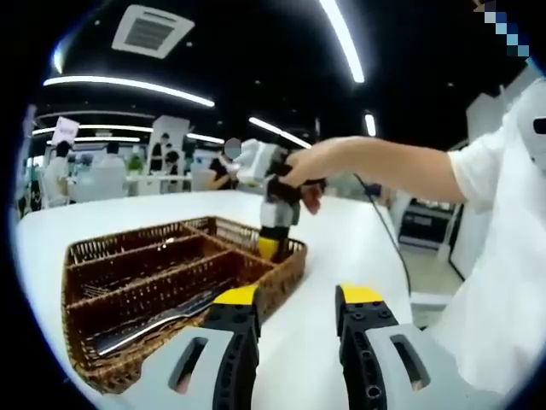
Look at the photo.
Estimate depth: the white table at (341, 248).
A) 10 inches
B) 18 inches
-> B
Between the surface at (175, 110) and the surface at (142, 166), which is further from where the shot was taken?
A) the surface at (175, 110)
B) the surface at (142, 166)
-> A
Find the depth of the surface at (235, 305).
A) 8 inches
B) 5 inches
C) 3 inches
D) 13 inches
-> C
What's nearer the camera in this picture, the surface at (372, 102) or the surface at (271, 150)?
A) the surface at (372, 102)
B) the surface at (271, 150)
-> B
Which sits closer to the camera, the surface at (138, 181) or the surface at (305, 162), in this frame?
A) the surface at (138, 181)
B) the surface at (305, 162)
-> B
